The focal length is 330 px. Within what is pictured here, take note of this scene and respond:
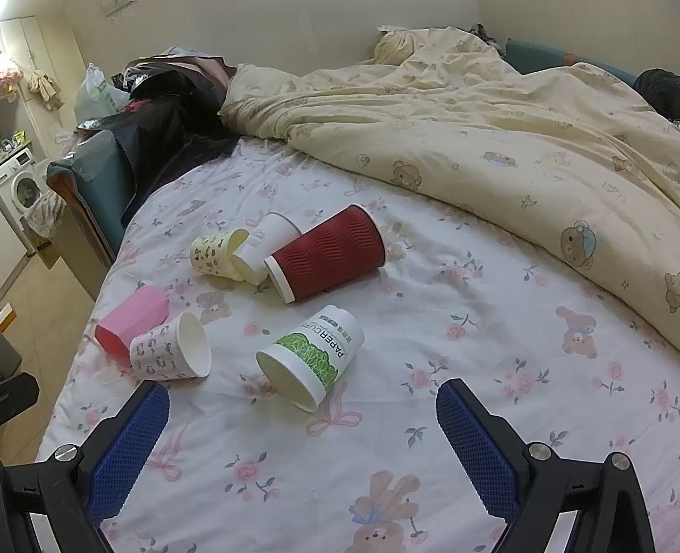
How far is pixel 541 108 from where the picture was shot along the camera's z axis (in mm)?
559

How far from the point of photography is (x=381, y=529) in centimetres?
19.2

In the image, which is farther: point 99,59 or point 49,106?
point 49,106

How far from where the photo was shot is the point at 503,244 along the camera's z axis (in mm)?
394

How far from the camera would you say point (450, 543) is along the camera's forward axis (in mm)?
171

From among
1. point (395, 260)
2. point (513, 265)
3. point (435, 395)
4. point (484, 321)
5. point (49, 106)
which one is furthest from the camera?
point (49, 106)

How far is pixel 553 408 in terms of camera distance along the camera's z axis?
0.235 m

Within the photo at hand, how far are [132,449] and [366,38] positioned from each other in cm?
169.3

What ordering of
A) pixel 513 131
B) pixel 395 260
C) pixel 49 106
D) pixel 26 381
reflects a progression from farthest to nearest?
1. pixel 49 106
2. pixel 513 131
3. pixel 395 260
4. pixel 26 381

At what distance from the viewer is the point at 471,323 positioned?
328 millimetres

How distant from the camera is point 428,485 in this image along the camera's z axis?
0.704 ft

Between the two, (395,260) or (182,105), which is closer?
(395,260)

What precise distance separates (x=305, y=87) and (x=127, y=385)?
114.8 cm

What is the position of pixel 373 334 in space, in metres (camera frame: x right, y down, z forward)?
(0.035, 0.059, 0.339)

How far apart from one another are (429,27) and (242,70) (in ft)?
3.008

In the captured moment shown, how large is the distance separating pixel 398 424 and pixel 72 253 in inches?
38.93

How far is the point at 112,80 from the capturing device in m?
1.016

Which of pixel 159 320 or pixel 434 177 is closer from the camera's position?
pixel 159 320

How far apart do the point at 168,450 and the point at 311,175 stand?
1.761 ft

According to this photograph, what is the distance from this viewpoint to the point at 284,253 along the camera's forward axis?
365 mm

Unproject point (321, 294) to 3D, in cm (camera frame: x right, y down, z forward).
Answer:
(-2.2, 2.1, 39.1)

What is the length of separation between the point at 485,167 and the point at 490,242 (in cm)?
10.6

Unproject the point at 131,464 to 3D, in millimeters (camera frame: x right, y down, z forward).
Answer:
(-60, 56, 72)
